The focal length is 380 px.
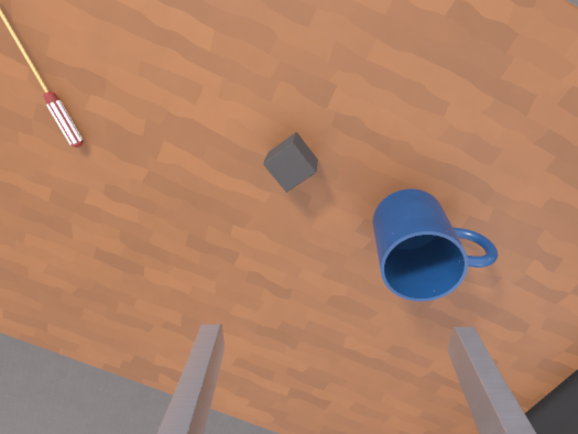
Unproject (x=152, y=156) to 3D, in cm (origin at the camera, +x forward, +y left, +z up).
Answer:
(39.6, 13.9, 6.2)

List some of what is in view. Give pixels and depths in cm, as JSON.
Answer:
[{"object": "mug", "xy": [423, 255], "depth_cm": 39.4}, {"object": "screwdriver", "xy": [48, 96], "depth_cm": 36.6}, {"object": "block", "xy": [291, 162], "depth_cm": 34.4}]

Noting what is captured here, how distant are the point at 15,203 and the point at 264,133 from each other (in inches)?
11.76

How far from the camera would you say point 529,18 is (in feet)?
0.97

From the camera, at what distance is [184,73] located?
1.153 ft

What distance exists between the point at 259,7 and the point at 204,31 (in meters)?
0.05

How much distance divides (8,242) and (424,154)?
1.592 ft

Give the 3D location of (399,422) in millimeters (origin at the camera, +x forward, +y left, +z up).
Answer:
(555, -158, -293)

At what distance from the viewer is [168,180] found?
407mm

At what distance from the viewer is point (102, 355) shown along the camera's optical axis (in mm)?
553

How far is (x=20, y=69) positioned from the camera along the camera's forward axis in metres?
0.37

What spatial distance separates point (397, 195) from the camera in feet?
1.23

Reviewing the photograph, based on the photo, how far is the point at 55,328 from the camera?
537mm

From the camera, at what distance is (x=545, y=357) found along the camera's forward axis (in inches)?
18.38
